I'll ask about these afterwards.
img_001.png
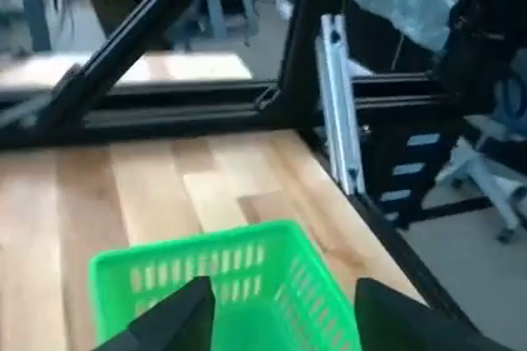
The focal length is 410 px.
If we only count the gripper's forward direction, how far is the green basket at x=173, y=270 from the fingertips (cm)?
10.0 cm
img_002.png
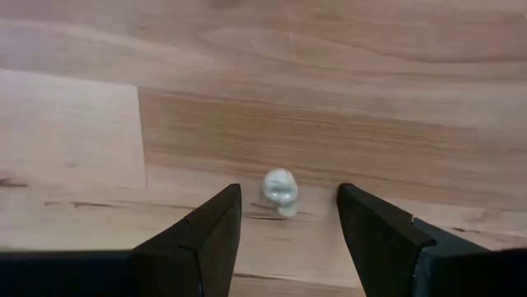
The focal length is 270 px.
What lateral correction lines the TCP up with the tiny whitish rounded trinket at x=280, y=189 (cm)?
Left by 0.6 cm
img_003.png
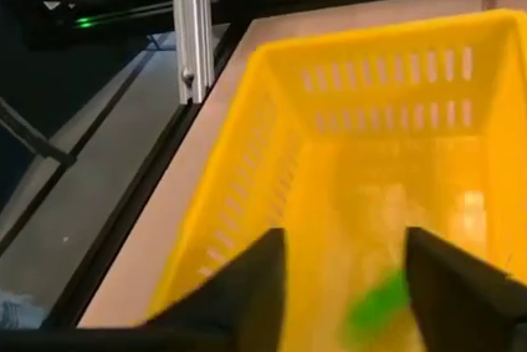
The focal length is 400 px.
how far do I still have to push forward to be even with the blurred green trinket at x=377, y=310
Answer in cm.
3.1 cm
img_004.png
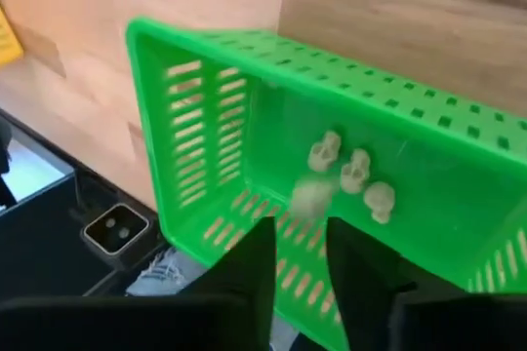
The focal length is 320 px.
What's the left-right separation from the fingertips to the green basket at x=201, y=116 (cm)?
Left by 4.3 cm
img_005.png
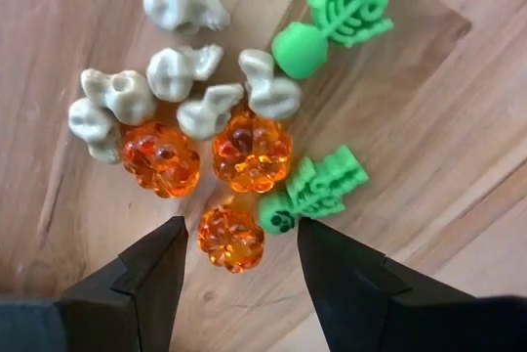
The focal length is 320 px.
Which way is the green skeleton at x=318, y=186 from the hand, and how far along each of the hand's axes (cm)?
Right by 2.1 cm, then up by 2.0 cm, then back by 0.7 cm
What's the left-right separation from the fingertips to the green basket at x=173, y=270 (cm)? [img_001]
Left by 5.3 cm
